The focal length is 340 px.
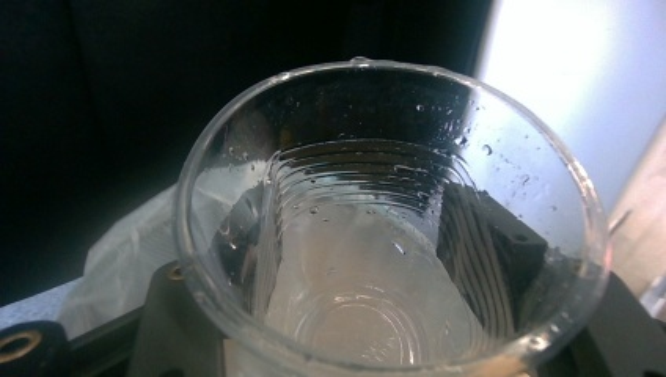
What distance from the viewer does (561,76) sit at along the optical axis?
1371 mm

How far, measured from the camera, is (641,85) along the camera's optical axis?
1212mm

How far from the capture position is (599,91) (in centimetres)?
130.0

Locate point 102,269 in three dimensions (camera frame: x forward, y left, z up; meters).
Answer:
(0.226, 0.153, -0.054)

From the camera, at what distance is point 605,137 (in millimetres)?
1334

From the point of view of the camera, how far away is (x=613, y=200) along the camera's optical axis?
4.552 feet

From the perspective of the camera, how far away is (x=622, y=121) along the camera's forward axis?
1283mm

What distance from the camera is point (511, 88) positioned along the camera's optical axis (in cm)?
152.2

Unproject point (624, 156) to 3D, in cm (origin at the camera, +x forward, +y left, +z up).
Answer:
(131.4, -113.2, 12.3)

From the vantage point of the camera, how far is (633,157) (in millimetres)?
1296

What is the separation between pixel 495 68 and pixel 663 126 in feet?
2.095

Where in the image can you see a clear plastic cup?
(388, 220)
